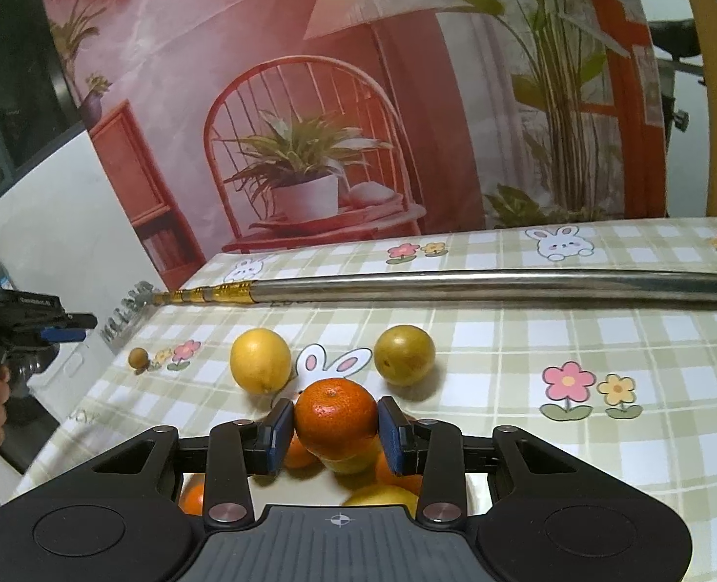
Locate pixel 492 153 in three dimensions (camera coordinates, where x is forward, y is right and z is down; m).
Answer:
(0.604, 0.245, -0.254)

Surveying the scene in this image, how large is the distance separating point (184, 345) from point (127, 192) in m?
0.63

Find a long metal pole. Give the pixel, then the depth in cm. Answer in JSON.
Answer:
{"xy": [450, 285], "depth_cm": 35.3}

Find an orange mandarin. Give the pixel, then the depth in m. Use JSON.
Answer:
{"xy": [336, 411], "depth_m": 0.119}

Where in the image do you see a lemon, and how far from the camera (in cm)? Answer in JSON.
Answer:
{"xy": [261, 360], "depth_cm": 26.9}

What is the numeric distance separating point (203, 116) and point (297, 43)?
258 mm

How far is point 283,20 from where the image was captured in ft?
1.72

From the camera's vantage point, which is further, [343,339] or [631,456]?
[343,339]

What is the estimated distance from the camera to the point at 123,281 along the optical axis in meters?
1.21

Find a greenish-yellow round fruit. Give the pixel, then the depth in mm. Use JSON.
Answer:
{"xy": [405, 354], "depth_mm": 269}

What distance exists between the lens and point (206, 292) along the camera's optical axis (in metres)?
0.52

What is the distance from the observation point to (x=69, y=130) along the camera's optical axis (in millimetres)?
1032

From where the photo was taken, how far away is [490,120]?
569 millimetres

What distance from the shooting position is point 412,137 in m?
0.62

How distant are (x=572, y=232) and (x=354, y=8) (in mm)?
505

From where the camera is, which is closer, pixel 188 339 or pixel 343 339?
pixel 343 339

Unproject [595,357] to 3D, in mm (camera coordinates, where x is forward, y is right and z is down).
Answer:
(248, 194, 49)

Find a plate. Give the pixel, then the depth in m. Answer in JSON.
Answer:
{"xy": [279, 490], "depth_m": 0.229}

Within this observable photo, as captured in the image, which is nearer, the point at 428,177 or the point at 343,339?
the point at 343,339

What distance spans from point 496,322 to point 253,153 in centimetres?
60.3

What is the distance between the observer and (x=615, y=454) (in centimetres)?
17.7

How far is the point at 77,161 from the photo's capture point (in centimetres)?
102.4

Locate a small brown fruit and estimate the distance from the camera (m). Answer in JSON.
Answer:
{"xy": [139, 358], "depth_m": 0.422}
